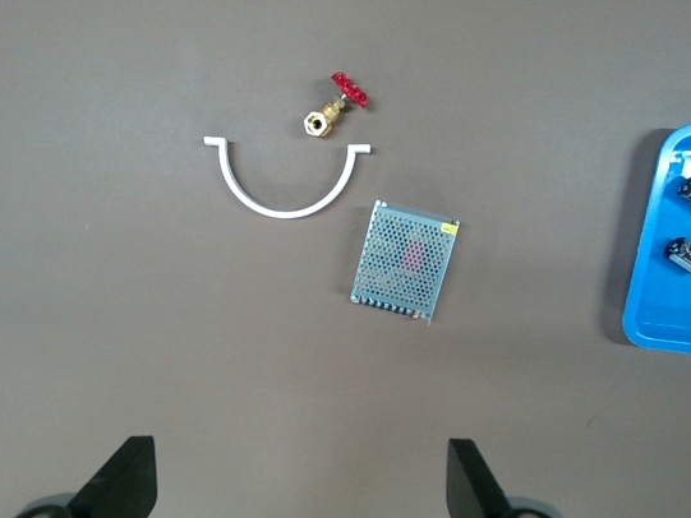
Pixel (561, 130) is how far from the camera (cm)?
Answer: 59.9 cm
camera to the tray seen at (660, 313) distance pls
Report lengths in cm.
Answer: 62.3 cm
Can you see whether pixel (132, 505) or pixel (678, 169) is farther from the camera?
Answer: pixel (678, 169)
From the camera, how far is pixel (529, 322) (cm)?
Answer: 63.1 cm
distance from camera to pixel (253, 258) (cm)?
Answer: 63.0 cm
